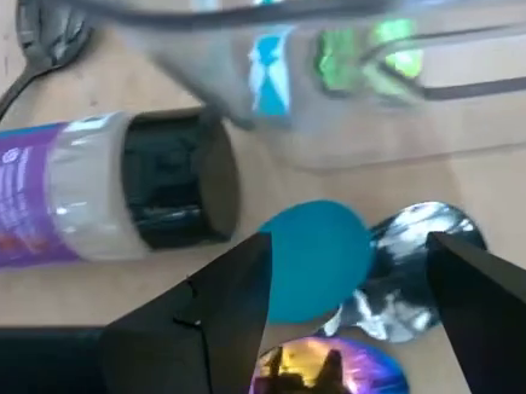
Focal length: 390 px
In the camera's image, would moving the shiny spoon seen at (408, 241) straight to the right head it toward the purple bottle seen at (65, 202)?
no
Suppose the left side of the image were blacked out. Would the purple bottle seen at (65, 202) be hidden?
yes
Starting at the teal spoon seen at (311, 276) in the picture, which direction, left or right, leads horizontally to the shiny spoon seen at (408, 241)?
right
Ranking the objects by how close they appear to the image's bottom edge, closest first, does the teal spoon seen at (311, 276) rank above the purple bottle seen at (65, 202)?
yes
